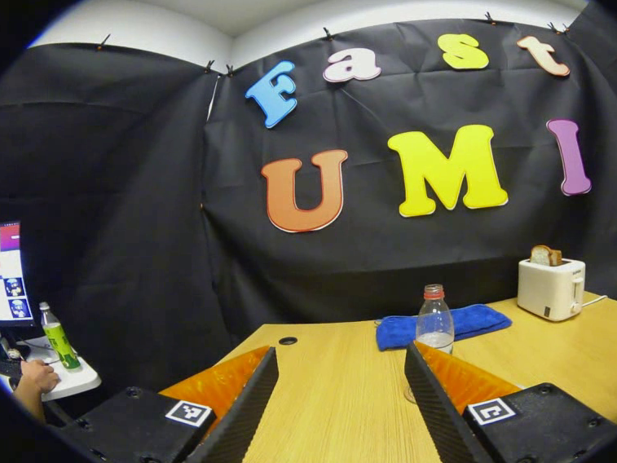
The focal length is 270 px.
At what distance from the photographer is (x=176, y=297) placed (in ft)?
2.31

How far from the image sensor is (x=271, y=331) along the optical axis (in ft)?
2.30

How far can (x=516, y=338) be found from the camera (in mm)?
378

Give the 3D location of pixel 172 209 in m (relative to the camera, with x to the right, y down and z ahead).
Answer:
(-0.447, -0.081, 0.759)

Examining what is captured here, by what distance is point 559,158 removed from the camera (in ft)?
1.57

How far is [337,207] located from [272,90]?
2.072 ft

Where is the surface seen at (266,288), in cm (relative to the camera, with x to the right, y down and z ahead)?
(-14.2, 20.7, 81.7)

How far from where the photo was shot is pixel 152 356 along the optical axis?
1.928 feet

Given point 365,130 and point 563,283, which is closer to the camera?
point 563,283

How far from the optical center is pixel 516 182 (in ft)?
1.85

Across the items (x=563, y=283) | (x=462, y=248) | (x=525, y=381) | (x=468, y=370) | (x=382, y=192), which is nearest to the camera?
(x=468, y=370)

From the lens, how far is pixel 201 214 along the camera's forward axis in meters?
0.84

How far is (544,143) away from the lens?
504 millimetres

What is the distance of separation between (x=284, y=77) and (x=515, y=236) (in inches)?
42.32

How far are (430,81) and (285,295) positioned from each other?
94.7 centimetres

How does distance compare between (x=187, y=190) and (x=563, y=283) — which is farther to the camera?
(x=187, y=190)

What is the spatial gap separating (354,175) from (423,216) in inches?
9.86

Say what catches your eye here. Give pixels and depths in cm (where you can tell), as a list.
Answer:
- wooden table (332, 432): 25.4 cm
- white toaster (551, 288): 39.2 cm
- green bottle (59, 345)
- clear water bottle (434, 322)
